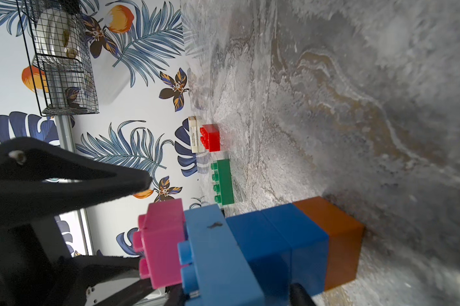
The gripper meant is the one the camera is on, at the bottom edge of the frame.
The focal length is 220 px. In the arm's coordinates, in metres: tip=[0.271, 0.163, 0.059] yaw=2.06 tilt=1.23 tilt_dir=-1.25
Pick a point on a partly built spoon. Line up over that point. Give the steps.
Partly built spoon: pixel (277, 245)
Spot straight below the gripper: (350, 265)
Gap right in the image ≈ 0.002 m
Gap up in the image ≈ 0.024 m
Image right, in the arm's axes = (cos(yaw), sin(yaw)) = (cos(2.06), sin(2.06)) = (-0.470, 0.883)
Image up, in the arm's axes = (-sin(yaw), cos(yaw)) = (-0.883, -0.470)
Move = gap right * image right + gap up * image up = 0.002 * (-0.470, 0.883) + 0.024 * (-0.883, -0.470) = (-0.022, -0.010) m
Target = tip + move = (0.271, 0.163) + (-0.022, -0.010) = (0.249, 0.153) m
Distance to move = sqrt((-0.022)^2 + (-0.010)^2) = 0.024 m
Lined up before the move (within 0.02 m)? 0.024 >= 0.02, so no
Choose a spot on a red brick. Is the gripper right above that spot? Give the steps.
Red brick: pixel (211, 137)
Spot straight below the gripper: (350, 265)
Gap right in the image ≈ -0.286 m
Gap up in the image ≈ 0.021 m
Image right, in the arm's axes = (cos(yaw), sin(yaw)) = (cos(2.06), sin(2.06)) = (-0.470, 0.883)
Image up, in the arm's axes = (-sin(yaw), cos(yaw)) = (-0.883, -0.470)
Move = gap right * image right + gap up * image up = -0.286 * (-0.470, 0.883) + 0.021 * (-0.883, -0.470) = (0.116, -0.262) m
Target = tip + move = (0.271, 0.163) + (0.116, -0.262) = (0.387, -0.099) m
Distance to move = sqrt(0.116^2 + (-0.262)^2) = 0.287 m
Lined up (within 0.02 m)? 0.287 >= 0.02, so no
